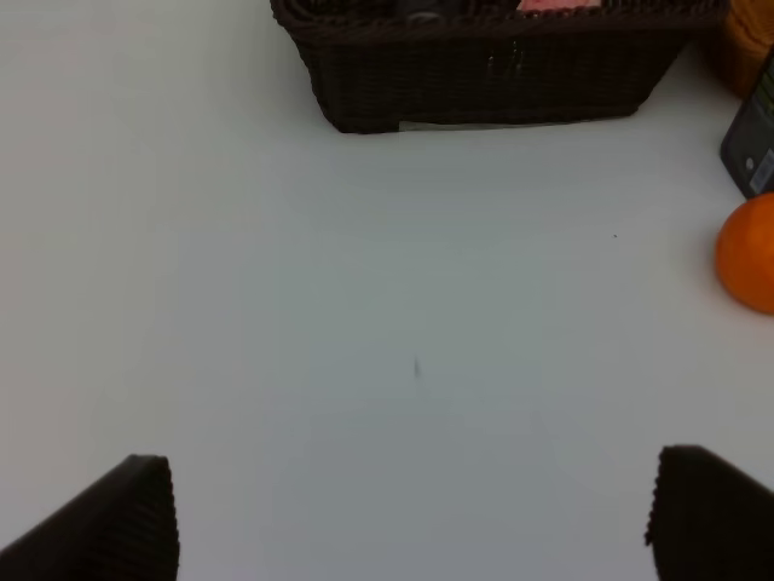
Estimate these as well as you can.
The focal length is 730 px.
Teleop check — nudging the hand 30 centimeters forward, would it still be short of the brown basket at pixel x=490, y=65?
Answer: Yes.
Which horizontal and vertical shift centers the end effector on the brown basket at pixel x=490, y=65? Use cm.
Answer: 6.4 centimeters to the right; 2.3 centimeters up.
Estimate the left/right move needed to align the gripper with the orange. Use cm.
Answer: 21.1 centimeters to the right.
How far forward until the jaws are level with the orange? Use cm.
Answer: 32.1 centimeters.
